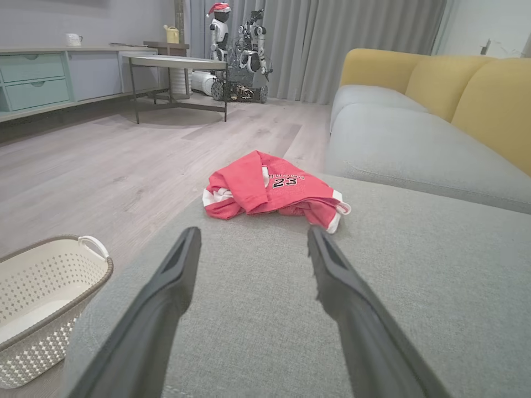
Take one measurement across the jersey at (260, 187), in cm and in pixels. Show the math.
Real size ≈ 19.8 cm
Edge pixels: (209, 181), (342, 198)
Size in pixels = √((342 − 209)² + (198 − 181)²) = 134 px
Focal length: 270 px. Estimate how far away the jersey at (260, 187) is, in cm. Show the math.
Distance = focal length × real size / size in pixels = 270 × 19.8 / 134 = 39.9 cm
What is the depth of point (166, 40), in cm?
291.6
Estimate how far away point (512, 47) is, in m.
1.54
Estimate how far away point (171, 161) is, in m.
1.51
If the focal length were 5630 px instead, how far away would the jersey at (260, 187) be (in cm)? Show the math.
Distance = focal length × real size / size in pixels = 5630 × 19.8 / 134 = 831.9 cm
